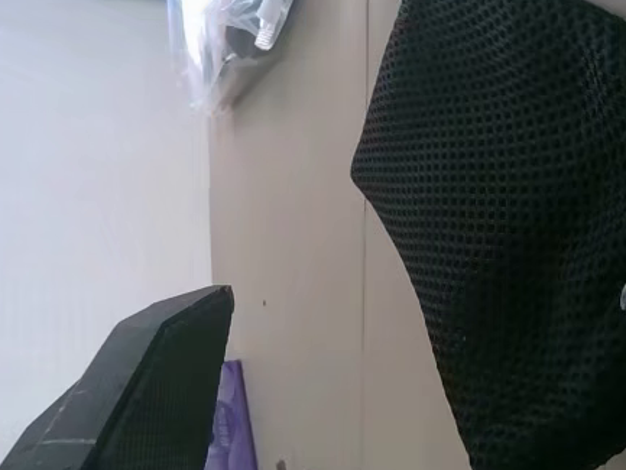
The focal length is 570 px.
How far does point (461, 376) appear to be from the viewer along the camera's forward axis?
13.3 cm

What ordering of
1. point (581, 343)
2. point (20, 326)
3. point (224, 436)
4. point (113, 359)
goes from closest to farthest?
point (113, 359) < point (581, 343) < point (224, 436) < point (20, 326)

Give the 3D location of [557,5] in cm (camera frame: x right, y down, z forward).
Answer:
(5.4, -5.1, 12.3)

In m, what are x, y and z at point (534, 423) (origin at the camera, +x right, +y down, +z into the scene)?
(0.044, 0.038, 0.109)

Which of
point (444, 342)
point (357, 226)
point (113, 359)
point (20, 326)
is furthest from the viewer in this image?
point (20, 326)

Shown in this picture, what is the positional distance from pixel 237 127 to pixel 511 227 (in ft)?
1.298

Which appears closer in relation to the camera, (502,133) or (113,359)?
(113,359)

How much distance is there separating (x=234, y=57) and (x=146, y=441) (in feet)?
1.023

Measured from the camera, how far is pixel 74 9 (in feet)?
2.617

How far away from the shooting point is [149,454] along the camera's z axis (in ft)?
0.221

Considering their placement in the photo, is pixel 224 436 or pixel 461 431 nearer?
pixel 461 431

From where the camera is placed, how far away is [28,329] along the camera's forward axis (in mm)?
752

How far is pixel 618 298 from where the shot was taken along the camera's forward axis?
0.326 feet

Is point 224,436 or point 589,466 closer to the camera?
point 589,466

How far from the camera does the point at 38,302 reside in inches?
29.56

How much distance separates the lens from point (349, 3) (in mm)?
265

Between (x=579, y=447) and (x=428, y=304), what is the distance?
6.0 cm

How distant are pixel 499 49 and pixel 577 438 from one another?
0.094 m

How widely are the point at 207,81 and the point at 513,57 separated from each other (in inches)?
13.19

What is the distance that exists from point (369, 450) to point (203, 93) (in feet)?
1.033

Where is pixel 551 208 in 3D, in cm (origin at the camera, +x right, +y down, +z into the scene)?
(5.1, -0.6, 11.8)

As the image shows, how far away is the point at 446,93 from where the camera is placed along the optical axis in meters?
0.161

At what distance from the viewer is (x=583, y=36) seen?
0.115m
